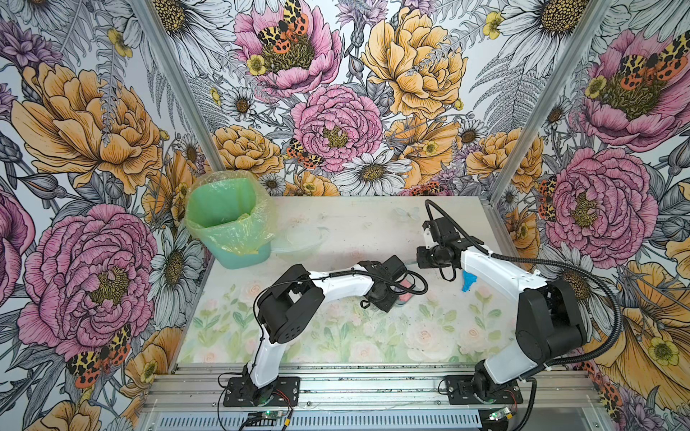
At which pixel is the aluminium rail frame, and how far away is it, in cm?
(339, 396), 74.8 cm
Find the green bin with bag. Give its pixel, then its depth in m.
(233, 212), 1.000 m
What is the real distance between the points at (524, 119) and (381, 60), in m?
0.57
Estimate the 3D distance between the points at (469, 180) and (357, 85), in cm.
64.8
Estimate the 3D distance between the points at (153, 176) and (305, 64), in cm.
55.3
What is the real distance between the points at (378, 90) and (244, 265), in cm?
77.4
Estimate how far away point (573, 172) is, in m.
0.83
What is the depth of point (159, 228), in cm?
79.0
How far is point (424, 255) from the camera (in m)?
0.83
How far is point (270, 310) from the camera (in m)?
0.52
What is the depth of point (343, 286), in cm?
58.1
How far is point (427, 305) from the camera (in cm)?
92.0
